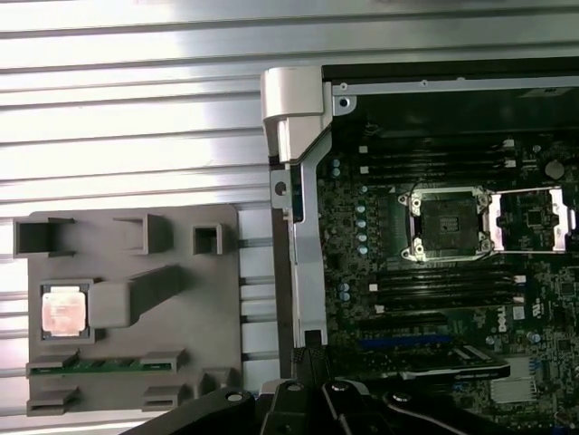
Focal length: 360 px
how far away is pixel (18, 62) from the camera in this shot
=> Approx. 38.2 centimeters.
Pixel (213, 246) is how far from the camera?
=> Approx. 36.6 centimeters.
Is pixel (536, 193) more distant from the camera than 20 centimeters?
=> Yep.
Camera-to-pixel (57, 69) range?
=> Approx. 38.2 centimeters.
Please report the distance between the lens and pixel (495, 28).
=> Approx. 38.4 centimeters.
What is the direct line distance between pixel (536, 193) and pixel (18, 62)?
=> Approx. 56.8 centimeters.
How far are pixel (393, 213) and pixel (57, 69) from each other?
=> Approx. 39.0 centimeters.
